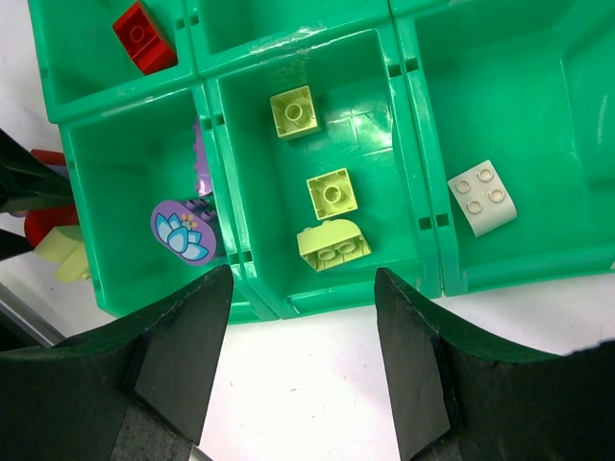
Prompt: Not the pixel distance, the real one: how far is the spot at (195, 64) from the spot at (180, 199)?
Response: It comes to 0.134 m.

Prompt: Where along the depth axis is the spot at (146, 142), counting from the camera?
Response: Roughly 0.332 m.

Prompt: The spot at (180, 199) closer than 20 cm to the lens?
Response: no

